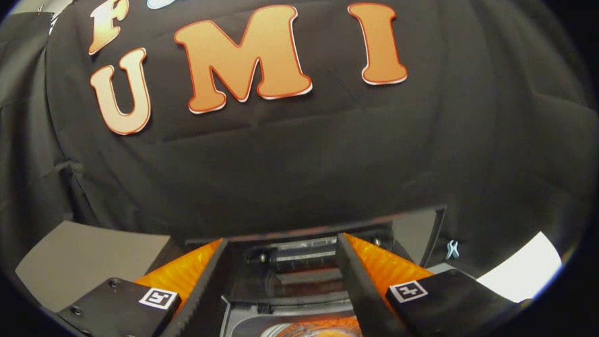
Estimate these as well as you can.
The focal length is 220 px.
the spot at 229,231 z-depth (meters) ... 0.776
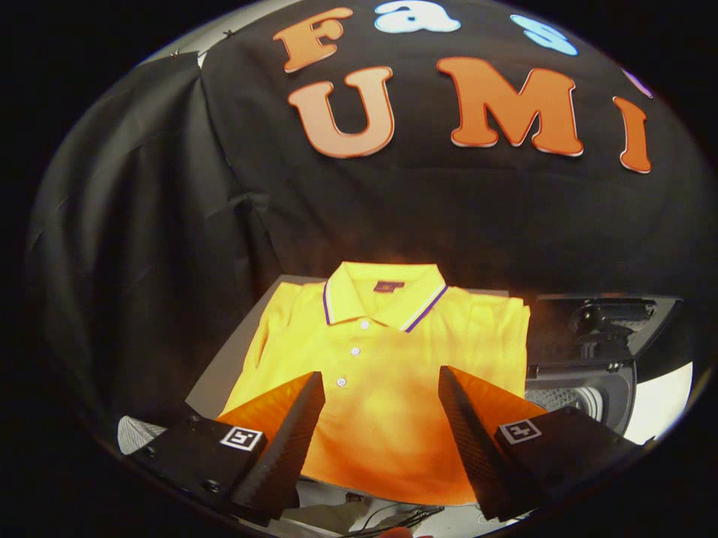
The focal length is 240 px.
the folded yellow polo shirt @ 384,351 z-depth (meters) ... 0.297
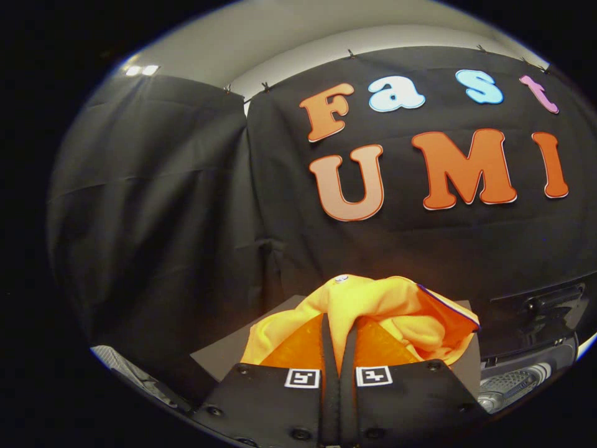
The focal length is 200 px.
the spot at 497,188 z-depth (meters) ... 0.436
